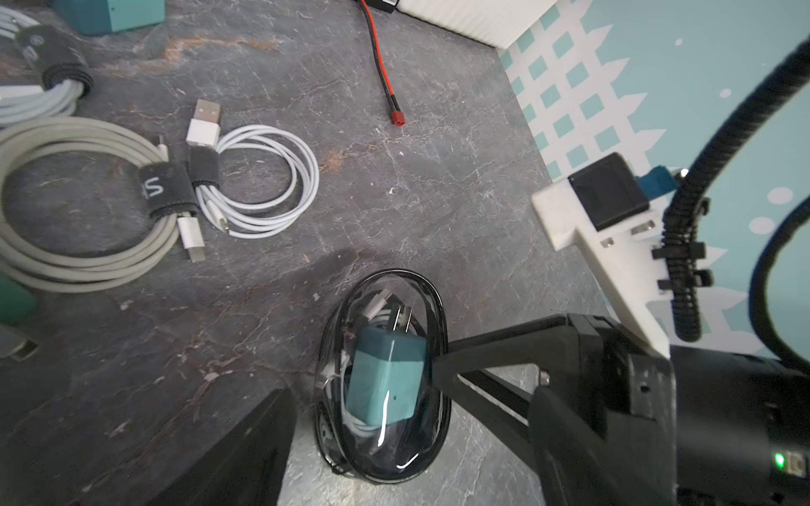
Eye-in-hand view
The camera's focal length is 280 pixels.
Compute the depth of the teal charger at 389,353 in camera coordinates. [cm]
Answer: 14.6 cm
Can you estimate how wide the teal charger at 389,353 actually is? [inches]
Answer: 1.6 in
